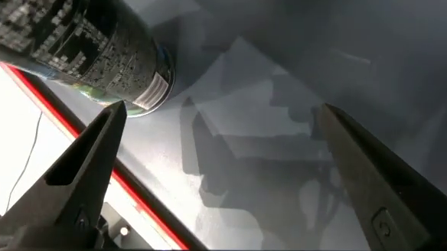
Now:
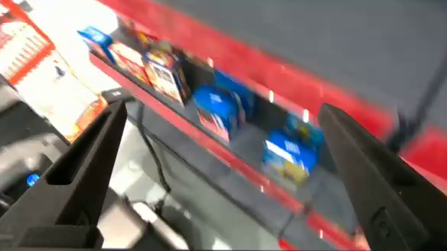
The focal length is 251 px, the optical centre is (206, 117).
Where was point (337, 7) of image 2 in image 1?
hidden
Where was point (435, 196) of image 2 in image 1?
on the gripper
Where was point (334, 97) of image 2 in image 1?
out of view
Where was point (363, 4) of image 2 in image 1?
hidden
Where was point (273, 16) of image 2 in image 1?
[279, 226]
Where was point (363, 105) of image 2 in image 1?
out of view
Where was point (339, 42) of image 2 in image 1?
out of view
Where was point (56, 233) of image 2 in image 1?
on the gripper
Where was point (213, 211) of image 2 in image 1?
hidden
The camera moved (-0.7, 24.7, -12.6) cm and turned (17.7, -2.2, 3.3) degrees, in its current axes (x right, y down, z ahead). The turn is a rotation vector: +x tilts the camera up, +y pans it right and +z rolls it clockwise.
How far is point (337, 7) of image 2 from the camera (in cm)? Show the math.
In image 1: hidden, so can't triangulate
Depth ≈ 27.0 cm
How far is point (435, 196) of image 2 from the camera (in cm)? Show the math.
In image 1: it moves with the camera, so can't triangulate
Depth ≈ 7.2 cm
